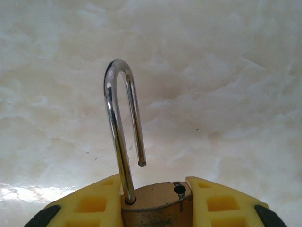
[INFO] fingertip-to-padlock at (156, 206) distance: 0.02 m.
